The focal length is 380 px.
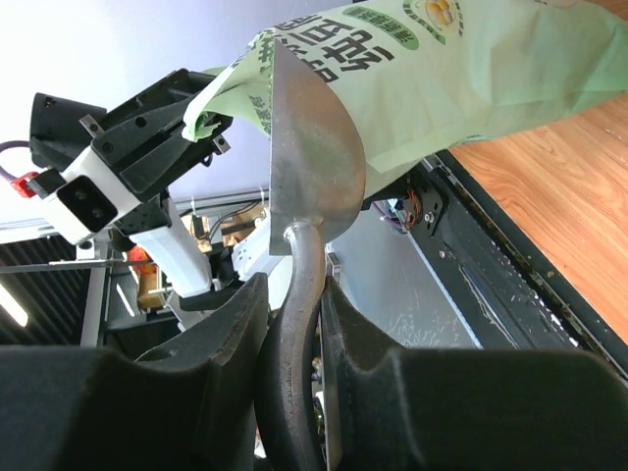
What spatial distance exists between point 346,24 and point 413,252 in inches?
17.19

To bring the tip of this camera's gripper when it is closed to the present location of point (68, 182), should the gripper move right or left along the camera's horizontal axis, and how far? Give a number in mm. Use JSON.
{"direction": "left", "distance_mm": 175}

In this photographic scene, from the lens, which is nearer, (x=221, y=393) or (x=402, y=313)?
(x=221, y=393)

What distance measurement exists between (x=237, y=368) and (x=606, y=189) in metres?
0.312

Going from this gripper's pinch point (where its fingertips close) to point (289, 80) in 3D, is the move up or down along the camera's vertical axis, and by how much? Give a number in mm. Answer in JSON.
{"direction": "up", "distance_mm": 78}

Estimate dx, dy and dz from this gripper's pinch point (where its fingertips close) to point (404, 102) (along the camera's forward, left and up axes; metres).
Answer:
(0.035, -0.052, 0.083)

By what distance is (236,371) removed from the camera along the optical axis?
84 millimetres

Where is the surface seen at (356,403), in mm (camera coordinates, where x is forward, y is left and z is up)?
(50, -6, -22)

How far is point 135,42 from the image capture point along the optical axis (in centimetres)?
62.0

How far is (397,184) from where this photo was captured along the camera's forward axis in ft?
1.778

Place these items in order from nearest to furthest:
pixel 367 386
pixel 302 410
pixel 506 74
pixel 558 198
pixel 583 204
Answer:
1. pixel 367 386
2. pixel 302 410
3. pixel 506 74
4. pixel 583 204
5. pixel 558 198

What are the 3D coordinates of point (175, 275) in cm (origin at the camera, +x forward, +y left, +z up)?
(55.6, 19.8, -6.2)

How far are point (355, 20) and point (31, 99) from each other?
669 mm

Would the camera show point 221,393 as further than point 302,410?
No

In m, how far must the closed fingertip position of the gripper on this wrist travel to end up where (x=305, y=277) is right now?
0.025

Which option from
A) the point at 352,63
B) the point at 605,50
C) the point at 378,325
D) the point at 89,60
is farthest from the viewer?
the point at 378,325

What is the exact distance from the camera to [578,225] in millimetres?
307

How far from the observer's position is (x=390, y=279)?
2.256 feet

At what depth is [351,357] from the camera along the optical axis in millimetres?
68

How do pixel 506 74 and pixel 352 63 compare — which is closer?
pixel 352 63

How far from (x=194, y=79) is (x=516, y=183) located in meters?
0.307

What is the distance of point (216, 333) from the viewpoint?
8.7 centimetres

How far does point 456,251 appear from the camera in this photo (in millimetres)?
475

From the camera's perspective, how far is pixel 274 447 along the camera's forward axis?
9.1 cm

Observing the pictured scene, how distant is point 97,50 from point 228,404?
71.1cm

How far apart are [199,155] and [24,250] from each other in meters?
3.165

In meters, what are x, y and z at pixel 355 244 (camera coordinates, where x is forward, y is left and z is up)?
(0.846, -0.099, -0.026)
